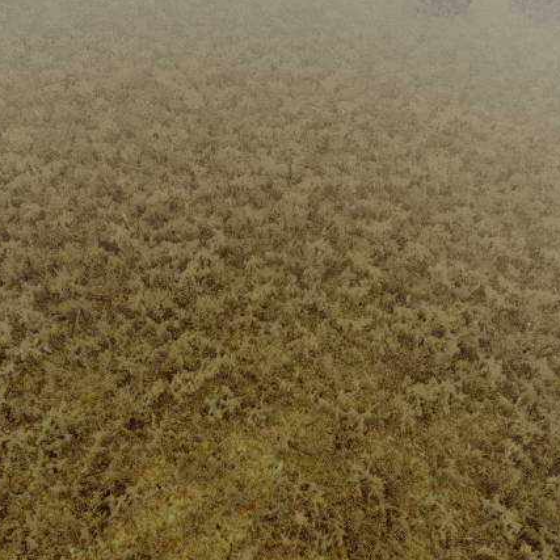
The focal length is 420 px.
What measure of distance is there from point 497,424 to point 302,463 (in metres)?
3.18

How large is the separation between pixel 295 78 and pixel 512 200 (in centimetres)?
882

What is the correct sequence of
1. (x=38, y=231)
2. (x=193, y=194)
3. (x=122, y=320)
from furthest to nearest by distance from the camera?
(x=193, y=194) → (x=38, y=231) → (x=122, y=320)

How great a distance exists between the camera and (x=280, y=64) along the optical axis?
15968 millimetres

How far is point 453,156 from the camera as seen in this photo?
39.7 feet

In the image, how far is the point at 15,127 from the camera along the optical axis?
11.4 metres

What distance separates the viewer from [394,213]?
10051 mm

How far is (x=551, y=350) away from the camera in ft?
25.3

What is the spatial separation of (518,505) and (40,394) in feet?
23.7

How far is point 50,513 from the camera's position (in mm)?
5775

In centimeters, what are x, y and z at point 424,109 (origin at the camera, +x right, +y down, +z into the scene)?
(477, -568, 1346)

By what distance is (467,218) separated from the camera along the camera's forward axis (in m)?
9.65

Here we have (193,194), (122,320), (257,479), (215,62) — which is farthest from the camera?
(215,62)

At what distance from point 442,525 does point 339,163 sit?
8597mm

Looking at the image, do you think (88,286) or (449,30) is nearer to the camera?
(88,286)

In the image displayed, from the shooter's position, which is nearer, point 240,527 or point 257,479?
point 240,527

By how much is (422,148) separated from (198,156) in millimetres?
6660

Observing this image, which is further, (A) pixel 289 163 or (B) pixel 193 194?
(A) pixel 289 163

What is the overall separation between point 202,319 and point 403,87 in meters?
11.5

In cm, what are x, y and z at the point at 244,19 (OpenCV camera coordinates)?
(-165, -1214, 1852)

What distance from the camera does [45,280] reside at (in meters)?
7.92

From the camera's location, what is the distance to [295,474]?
6.33 m

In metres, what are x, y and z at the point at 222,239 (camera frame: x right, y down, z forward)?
(-1.23, -0.89, 8.84)
